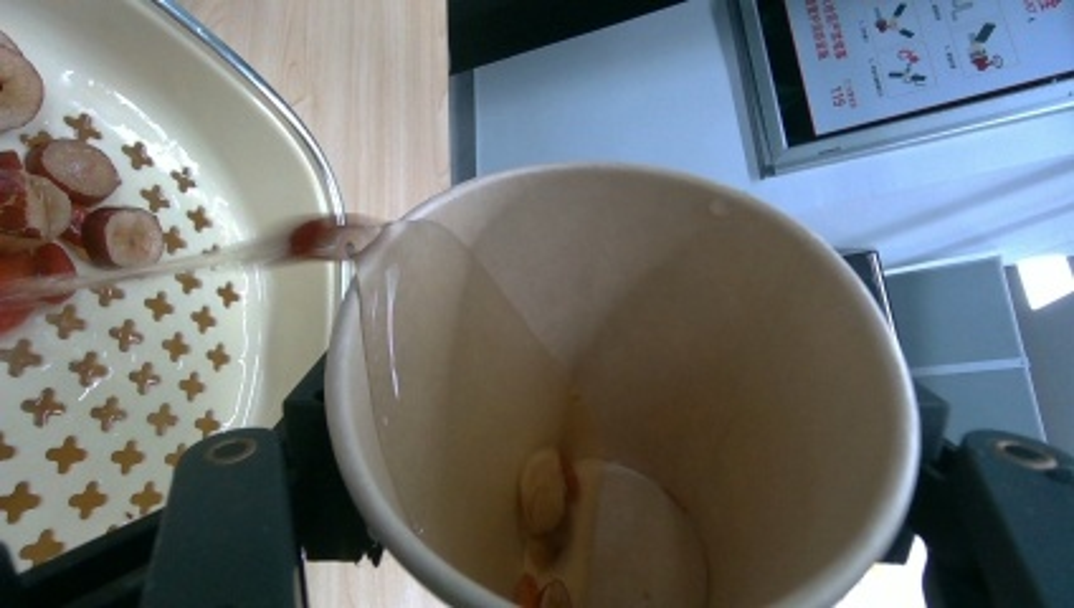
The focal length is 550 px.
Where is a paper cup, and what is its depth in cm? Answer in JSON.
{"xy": [631, 393], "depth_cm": 13.0}
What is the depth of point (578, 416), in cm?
13.7
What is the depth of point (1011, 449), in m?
0.064
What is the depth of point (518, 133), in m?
1.708
